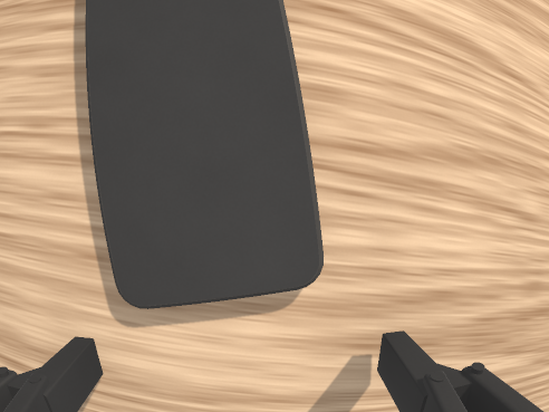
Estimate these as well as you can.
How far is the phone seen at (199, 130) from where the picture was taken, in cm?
10.1 centimeters
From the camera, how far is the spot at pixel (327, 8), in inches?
4.3 inches
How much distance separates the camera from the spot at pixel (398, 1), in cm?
11.2 centimeters
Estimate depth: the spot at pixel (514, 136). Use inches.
4.7 inches
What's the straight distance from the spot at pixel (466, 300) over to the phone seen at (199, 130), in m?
0.128 meters
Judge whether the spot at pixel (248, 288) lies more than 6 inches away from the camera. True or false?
false
